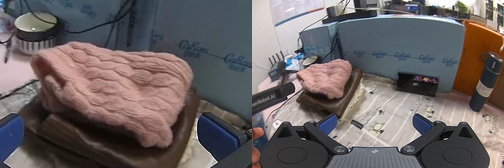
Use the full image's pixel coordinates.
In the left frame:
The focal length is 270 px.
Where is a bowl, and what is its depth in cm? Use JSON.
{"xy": [35, 32], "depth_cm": 65.0}
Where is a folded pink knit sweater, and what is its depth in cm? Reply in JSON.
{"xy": [113, 86], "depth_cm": 36.2}
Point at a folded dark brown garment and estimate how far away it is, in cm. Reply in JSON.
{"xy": [117, 148], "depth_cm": 32.3}
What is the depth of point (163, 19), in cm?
49.4
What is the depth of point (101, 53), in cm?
43.1
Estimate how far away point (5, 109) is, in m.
0.452
